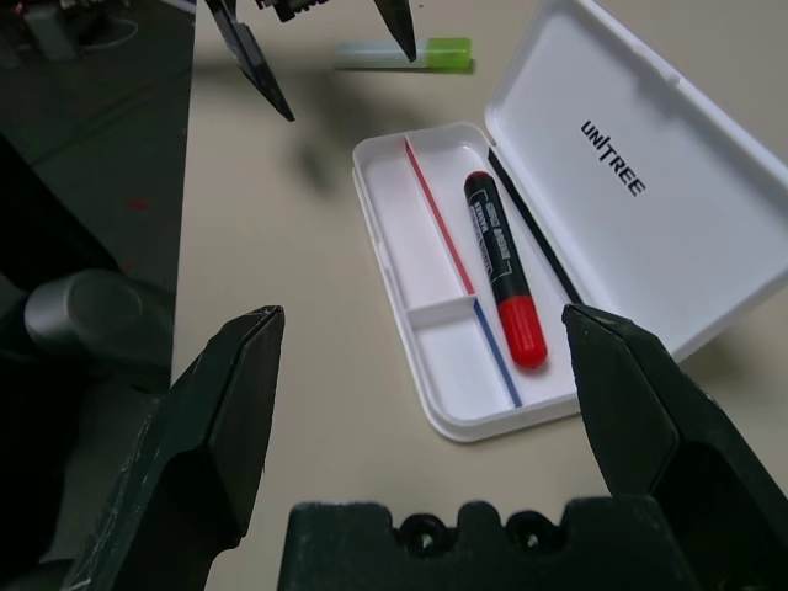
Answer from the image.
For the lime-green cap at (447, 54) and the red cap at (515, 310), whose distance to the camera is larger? the lime-green cap
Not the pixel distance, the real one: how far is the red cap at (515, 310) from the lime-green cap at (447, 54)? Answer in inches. 9.6 in
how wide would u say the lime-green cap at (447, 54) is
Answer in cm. 2.4 cm
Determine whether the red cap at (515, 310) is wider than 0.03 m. no
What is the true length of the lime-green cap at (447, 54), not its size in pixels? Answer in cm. 3.4 cm
